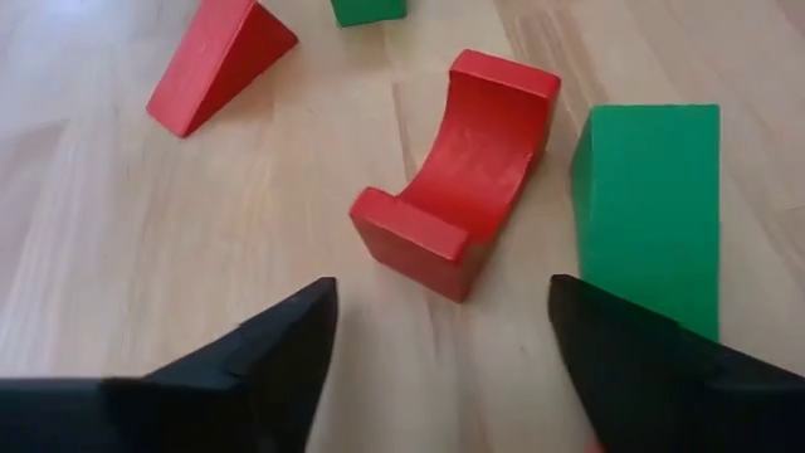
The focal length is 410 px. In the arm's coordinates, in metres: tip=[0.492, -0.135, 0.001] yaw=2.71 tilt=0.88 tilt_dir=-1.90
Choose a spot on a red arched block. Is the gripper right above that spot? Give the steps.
Red arched block: at (459, 170)
Spot straight below the gripper: (443, 301)
Offset right in the image: about 0.007 m
Offset up in the image: about 0.036 m
Image right, in the arm's axes = (cos(yaw), sin(yaw)) = (cos(2.71), sin(2.71)) = (-0.908, 0.418)
Image up, in the arm's axes = (-sin(yaw), cos(yaw)) = (-0.418, -0.908)
Move = offset right * image right + offset up * image up = 0.007 * (-0.908, 0.418) + 0.036 * (-0.418, -0.908) = (-0.021, -0.030) m
Target = tip + move = (0.492, -0.135) + (-0.021, -0.030) = (0.471, -0.165) m
Distance to move = sqrt((-0.021)^2 + (-0.030)^2) = 0.037 m
Lined up (within 0.02 m)? 0.037 >= 0.02, so no
